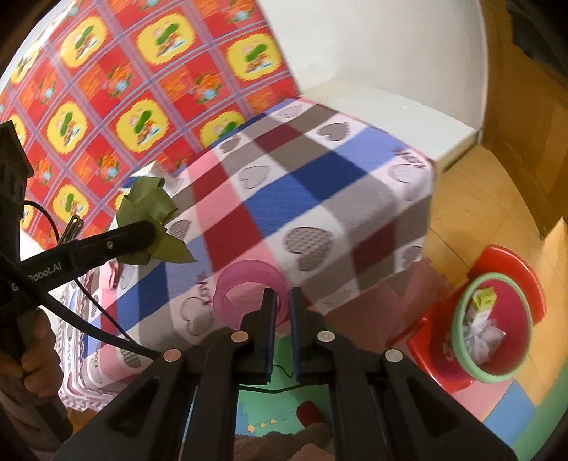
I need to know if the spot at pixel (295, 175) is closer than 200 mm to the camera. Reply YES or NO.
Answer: NO
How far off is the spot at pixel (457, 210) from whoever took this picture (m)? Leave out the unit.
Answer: 0.904
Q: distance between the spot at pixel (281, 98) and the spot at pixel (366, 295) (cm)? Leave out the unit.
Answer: 82.0
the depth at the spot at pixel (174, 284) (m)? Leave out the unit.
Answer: 0.260
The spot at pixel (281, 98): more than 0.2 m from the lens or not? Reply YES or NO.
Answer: YES
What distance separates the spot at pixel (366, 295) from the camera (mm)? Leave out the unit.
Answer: 884
